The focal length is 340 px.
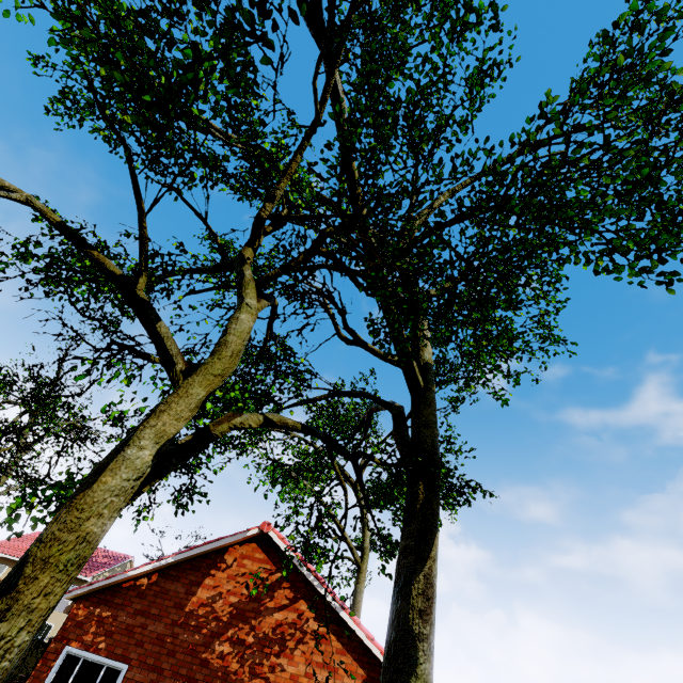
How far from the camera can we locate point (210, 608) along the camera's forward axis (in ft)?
33.6

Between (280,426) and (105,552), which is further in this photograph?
(105,552)

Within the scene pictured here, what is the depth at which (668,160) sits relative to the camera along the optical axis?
825 cm

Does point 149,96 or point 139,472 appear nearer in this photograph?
point 139,472

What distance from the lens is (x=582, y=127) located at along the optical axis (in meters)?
7.61

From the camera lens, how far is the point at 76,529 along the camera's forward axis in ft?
8.16

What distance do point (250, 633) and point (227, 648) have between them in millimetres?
652

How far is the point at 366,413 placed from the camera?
14453 millimetres

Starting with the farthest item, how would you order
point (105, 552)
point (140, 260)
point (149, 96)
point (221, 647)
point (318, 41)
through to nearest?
point (105, 552), point (221, 647), point (318, 41), point (140, 260), point (149, 96)

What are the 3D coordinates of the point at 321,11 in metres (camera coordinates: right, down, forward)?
(-0.38, -6.37, 6.59)

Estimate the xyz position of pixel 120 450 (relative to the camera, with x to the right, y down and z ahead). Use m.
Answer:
(-1.91, 0.94, 2.94)

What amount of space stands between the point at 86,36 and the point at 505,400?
16405 millimetres

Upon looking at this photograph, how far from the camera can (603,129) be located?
24.3ft

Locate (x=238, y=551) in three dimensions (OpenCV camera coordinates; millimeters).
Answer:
(-3416, 6956, 11328)

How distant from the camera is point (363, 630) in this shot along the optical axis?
9594mm

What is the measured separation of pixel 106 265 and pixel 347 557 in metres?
36.1

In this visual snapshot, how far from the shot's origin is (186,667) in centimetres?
931

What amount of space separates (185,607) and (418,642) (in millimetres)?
8128

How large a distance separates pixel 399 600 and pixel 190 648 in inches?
294

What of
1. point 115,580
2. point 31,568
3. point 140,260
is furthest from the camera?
point 115,580

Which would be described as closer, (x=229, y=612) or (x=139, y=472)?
(x=139, y=472)

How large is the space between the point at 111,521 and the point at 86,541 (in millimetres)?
201

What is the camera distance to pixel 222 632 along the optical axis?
9.84 meters
